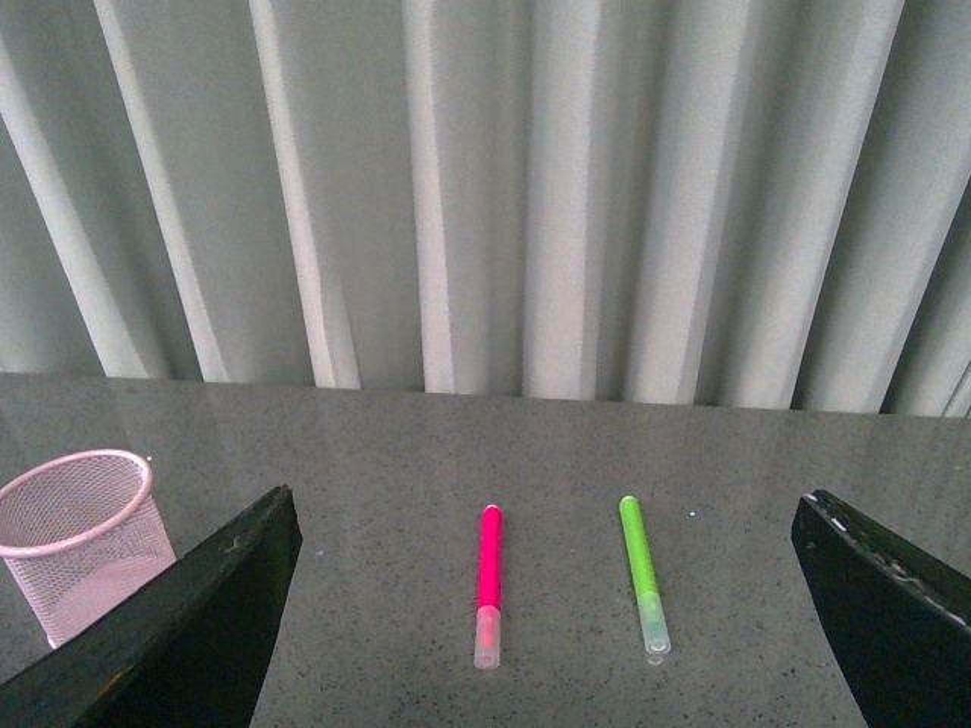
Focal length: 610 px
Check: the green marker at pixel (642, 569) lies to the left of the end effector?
no
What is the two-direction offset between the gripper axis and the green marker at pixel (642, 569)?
10.2 centimeters right and 26.4 centimeters down
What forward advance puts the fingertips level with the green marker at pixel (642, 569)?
22.3 centimeters
